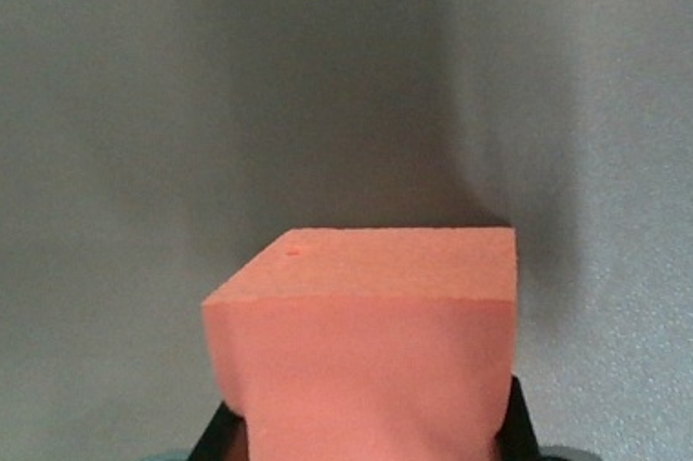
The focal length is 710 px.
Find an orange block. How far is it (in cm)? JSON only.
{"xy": [360, 343], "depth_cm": 13.0}
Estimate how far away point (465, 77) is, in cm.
18.8
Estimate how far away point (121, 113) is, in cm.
19.9
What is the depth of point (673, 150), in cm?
18.3
